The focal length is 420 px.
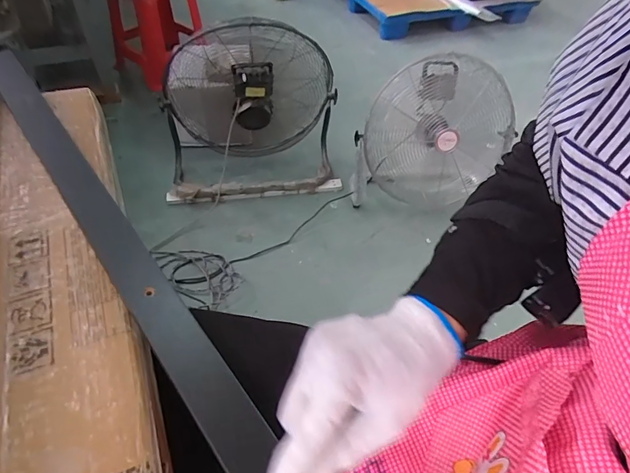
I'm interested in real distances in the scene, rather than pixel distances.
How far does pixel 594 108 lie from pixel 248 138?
5.292 ft

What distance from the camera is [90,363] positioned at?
307 mm

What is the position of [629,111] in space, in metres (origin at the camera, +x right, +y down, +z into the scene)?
(0.144, -0.057, 0.194)

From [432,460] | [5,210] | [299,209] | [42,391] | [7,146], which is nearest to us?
[42,391]

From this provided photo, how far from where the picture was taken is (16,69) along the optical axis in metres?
0.489

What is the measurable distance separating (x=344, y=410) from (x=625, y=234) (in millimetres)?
174

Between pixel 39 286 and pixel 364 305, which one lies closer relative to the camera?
pixel 39 286

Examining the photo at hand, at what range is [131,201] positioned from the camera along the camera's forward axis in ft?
4.848

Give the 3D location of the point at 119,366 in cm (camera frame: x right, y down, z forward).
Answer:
(-14.3, 9.5, 31.0)

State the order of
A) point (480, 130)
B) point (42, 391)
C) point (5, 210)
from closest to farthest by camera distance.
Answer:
point (42, 391) → point (5, 210) → point (480, 130)

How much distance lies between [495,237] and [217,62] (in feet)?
4.187

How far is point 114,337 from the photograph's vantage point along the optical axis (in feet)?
1.062

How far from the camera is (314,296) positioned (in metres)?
1.273

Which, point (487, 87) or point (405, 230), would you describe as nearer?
point (487, 87)

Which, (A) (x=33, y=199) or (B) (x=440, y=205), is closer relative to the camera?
(A) (x=33, y=199)

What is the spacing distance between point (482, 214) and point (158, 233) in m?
1.360

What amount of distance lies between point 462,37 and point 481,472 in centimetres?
277.8

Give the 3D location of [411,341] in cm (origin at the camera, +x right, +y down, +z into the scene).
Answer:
(6.2, 6.8, 27.5)

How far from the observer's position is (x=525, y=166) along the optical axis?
0.334m

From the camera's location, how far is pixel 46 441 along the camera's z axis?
0.897 feet

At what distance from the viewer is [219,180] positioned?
5.239 ft

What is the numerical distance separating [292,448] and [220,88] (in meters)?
1.467

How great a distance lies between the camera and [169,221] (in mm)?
1513
